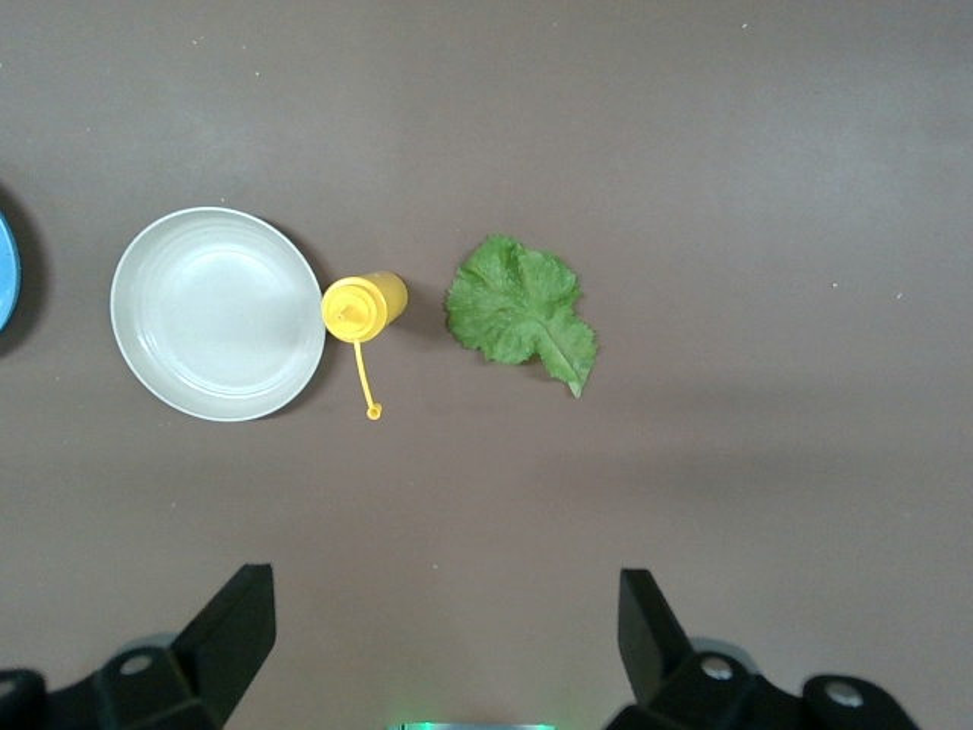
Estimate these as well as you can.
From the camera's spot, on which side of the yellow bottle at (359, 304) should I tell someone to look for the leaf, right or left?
right
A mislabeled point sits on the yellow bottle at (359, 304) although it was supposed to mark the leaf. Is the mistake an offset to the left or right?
left
